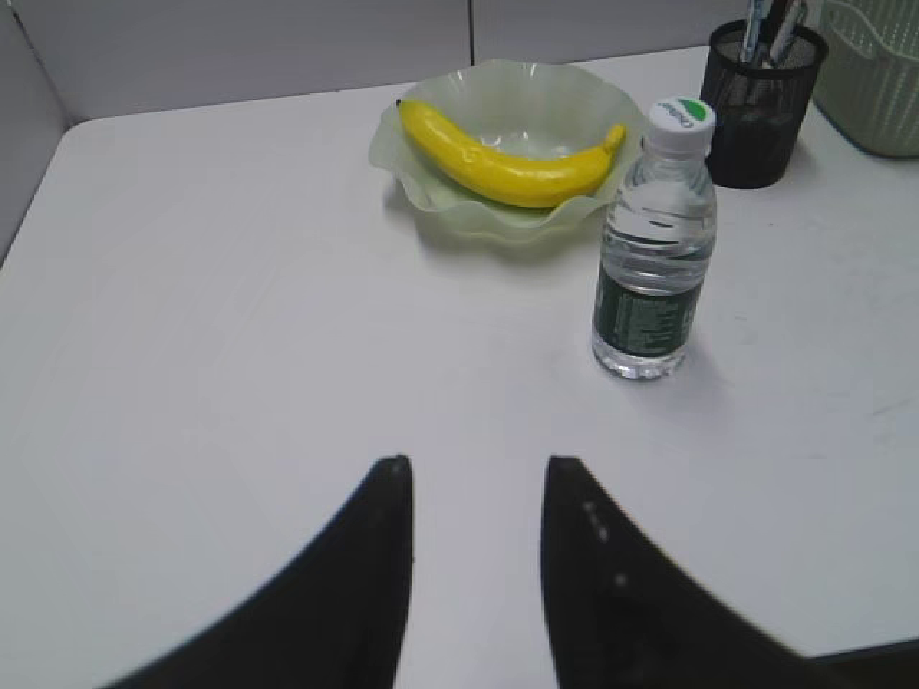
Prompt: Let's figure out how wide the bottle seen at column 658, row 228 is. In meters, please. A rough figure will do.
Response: 0.06

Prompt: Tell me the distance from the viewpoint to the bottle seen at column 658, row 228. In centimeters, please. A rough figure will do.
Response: 36

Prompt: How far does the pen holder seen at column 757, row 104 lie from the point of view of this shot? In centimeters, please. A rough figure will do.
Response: 52

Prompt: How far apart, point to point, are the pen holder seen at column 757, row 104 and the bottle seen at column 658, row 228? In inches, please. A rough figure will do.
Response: 9

